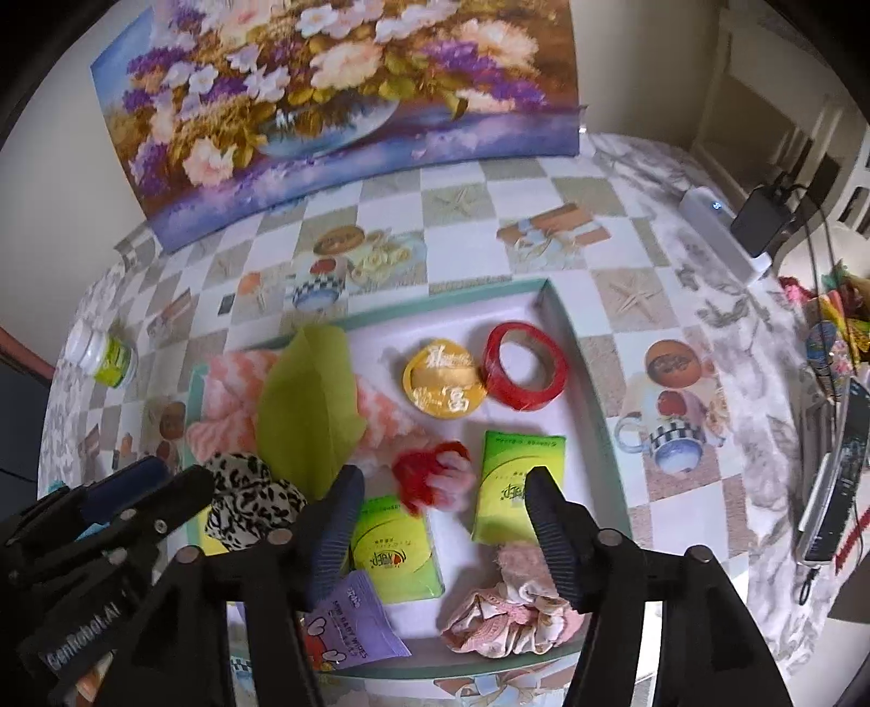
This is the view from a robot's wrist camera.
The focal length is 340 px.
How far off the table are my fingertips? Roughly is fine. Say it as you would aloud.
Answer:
Seventy-seven millimetres.
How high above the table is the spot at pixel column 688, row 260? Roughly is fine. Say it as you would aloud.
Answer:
Zero millimetres.
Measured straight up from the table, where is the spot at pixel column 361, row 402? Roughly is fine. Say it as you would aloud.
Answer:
Eighteen millimetres.
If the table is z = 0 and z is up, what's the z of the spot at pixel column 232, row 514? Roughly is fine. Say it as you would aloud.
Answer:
Seventy-nine millimetres.
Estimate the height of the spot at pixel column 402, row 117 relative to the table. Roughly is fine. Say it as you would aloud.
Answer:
Sixty-one millimetres.
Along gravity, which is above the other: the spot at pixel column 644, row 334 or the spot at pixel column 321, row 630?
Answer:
The spot at pixel column 321, row 630.
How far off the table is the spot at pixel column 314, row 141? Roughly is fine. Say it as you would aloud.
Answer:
Sixty millimetres.
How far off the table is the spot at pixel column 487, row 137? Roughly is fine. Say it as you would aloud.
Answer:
Twenty-five millimetres.
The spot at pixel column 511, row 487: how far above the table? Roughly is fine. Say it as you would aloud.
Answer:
Twenty-eight millimetres.
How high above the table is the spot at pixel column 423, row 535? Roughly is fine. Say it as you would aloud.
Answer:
Twenty-five millimetres.
